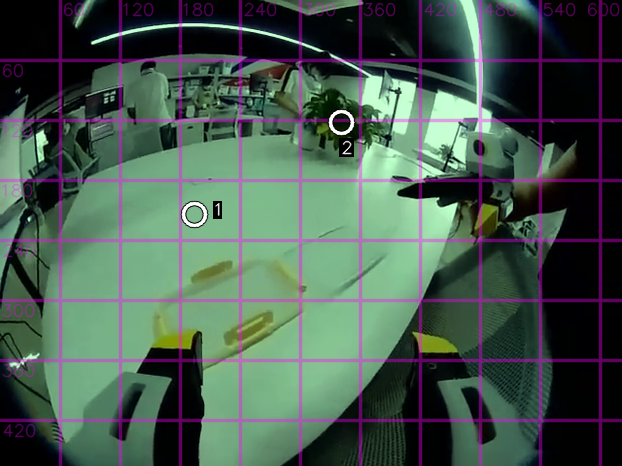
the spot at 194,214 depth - 39 centimeters.
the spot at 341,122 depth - 74 centimeters.
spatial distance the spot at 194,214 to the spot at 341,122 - 67 centimeters.
